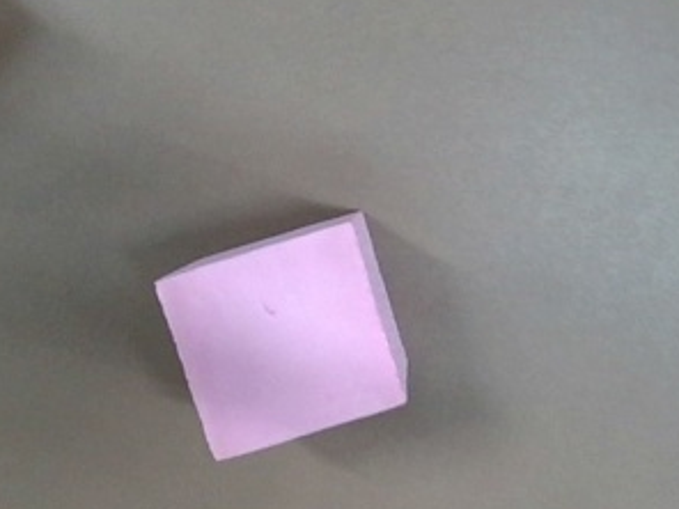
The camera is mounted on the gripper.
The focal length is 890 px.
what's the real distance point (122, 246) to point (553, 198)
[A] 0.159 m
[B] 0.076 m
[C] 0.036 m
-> A
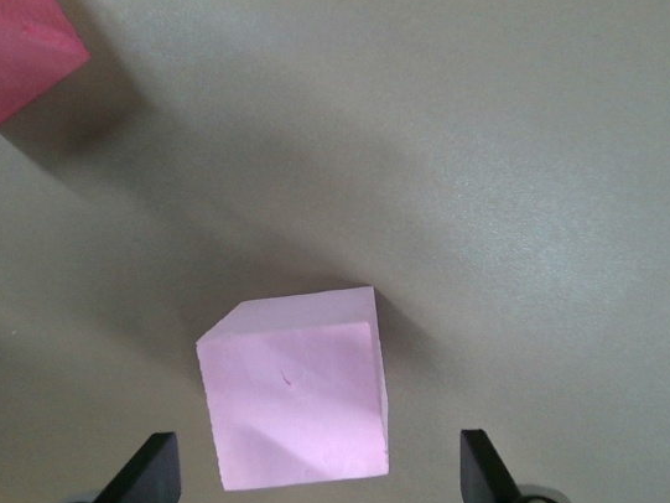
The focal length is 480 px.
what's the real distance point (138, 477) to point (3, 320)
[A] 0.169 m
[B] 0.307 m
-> A
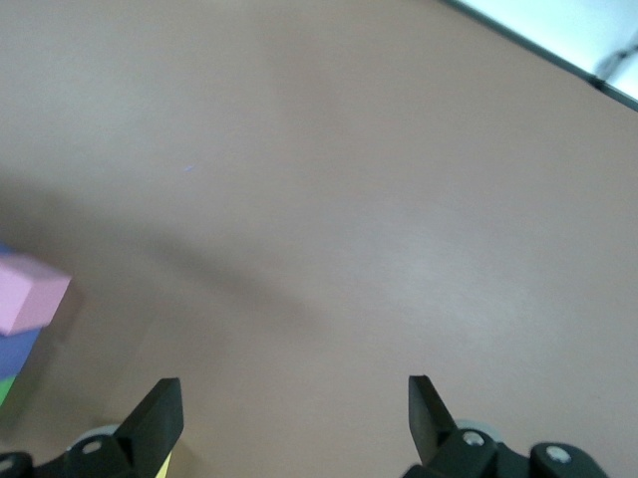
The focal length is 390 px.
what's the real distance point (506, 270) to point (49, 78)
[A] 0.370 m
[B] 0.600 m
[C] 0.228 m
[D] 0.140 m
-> B
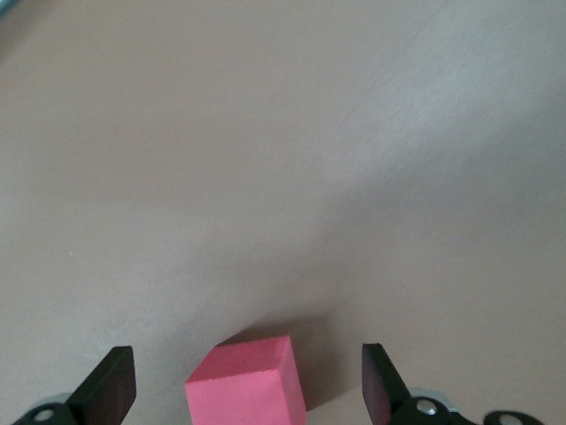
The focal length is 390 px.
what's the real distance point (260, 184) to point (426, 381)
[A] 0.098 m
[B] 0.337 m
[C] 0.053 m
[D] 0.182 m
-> D
